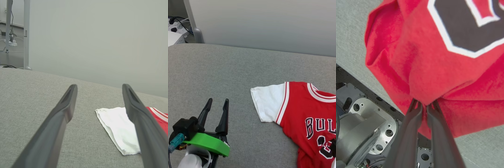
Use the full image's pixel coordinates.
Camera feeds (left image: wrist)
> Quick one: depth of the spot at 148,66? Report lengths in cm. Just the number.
65.3
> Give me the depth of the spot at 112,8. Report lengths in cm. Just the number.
52.9
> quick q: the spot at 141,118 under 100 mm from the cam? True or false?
true
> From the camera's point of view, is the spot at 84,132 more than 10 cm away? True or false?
true
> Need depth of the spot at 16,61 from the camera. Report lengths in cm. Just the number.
129.6
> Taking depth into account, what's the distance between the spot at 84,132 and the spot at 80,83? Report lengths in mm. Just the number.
221
